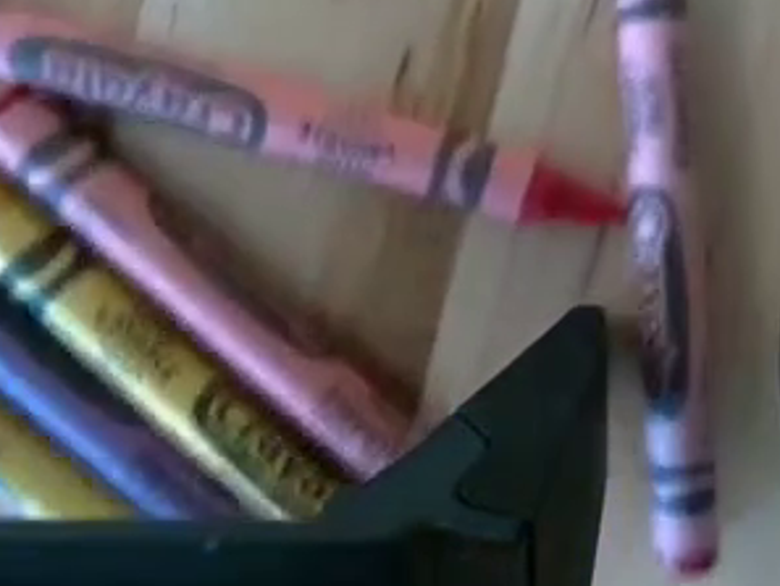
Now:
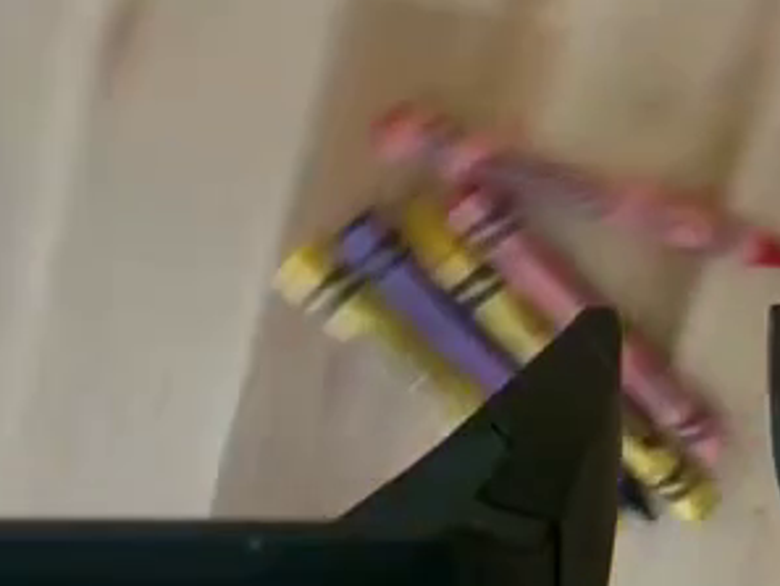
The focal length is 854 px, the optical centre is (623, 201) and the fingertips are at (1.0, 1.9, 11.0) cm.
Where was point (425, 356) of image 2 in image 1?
out of view
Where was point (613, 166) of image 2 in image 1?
[278, 63]
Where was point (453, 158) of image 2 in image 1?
out of view
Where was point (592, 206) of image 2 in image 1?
[241, 127]
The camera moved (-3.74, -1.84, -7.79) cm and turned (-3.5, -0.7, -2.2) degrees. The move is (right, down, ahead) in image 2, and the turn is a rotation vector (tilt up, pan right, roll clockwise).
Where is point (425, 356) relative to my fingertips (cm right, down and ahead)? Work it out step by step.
Same point in image 1: out of view, so can't triangulate
Estimated depth ~ 18.3 cm
Right of the camera = (x - centre x) * depth / focal length = (425 - 623) * 18.3 / 854 = -4.2 cm
Down from the camera = (y - centre y) * depth / focal length = (356 - 201) * 18.3 / 854 = 3.3 cm
Offset = (right, down, depth) - fingertips = (-4.2, 3.3, 18.3) - (1.0, 1.9, 11.0) = (-5.2, 1.4, 7.3) cm
Is that point where the fingertips would close? no
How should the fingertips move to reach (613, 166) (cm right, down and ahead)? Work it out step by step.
Same point in image 1: (278, 63)
Lens distortion: small
With the camera's turn undone = (278, 63) rotated by (3.5, 0.7, 2.2) degrees = (293, -3)
Parallax in x = 293 - 613 = -320 px
Pixels from centre = 293 - 623 = -330 px
Depth = (focal length * move right - pixels from centre * move ahead) / parallax = (854 * (-3.74) - (-330) * (-7.79)) / (-320) = (-3193.96 - 2570.7) / (-320) = -5764.66 / (-320) = 18.0 cm
Right of the camera = (x - centre x) * depth / focal length = (613 - 623) * 18.0 / 854 = -0.2 cm
Down from the camera = (y - centre y) * depth / focal length = (166 - 201) * 18.0 / 854 = -0.7 cm
Offset = (right, down, depth) - fingertips = (-0.2, -0.7, 18.0) - (1.0, 1.9, 11.0) = (-1.2, -2.6, 7.0) cm
Is that point where the fingertips would close? no
